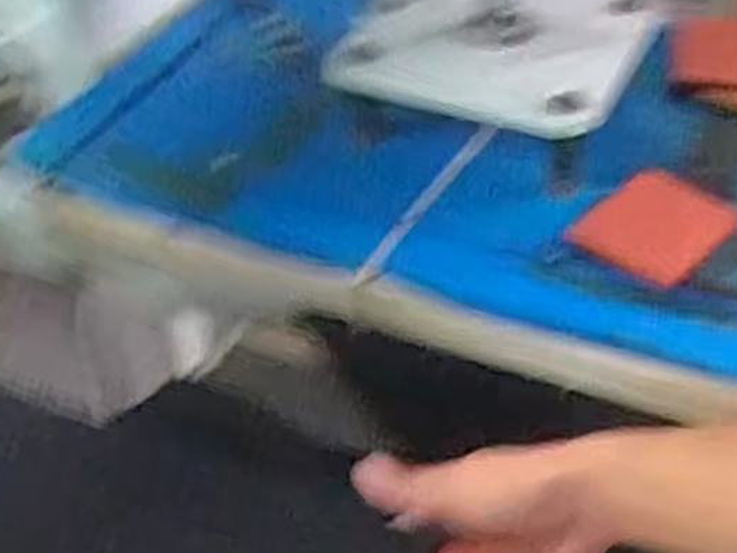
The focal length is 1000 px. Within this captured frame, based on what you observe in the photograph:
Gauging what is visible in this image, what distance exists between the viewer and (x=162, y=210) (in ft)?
2.366

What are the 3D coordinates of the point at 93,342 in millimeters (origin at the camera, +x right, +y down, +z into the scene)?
(-360, 89, 1401)

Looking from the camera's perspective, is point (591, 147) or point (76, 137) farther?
point (76, 137)

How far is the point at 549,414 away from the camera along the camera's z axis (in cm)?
64.2

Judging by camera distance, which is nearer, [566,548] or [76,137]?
[566,548]

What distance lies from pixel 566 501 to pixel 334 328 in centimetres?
23.6

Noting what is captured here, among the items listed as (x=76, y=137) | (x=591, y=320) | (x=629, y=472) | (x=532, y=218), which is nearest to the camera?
(x=629, y=472)

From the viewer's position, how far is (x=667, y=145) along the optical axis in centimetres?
69.7

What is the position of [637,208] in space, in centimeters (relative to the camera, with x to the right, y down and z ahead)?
(18.2, -4.6, 66.2)

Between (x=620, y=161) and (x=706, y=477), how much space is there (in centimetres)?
26.3

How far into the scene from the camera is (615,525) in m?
0.505

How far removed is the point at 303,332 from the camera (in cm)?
80.3

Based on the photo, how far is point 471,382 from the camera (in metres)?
0.659

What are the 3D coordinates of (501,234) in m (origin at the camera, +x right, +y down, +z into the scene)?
(0.088, -0.028, 0.656)

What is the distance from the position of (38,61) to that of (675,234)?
21.27 inches

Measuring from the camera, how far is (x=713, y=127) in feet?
2.374

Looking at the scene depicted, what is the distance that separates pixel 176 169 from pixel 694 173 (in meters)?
0.364

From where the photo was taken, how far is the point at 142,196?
72.4 centimetres

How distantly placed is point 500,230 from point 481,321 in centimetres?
6.9

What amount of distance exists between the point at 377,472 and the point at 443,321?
127 mm

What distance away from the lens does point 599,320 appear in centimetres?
60.3

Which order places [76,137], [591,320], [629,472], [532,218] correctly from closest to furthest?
[629,472]
[591,320]
[532,218]
[76,137]

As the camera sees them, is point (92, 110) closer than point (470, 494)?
No
